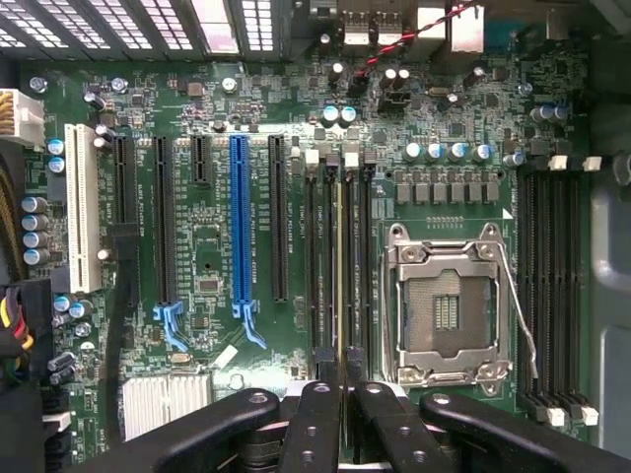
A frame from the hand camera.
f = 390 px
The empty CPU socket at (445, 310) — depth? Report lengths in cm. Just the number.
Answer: 22.4
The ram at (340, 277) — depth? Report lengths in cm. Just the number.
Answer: 21.3
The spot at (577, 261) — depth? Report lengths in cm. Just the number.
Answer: 22.7
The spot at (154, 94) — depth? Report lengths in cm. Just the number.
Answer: 21.0
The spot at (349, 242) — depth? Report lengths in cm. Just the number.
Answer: 21.8
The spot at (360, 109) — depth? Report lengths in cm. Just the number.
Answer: 21.9
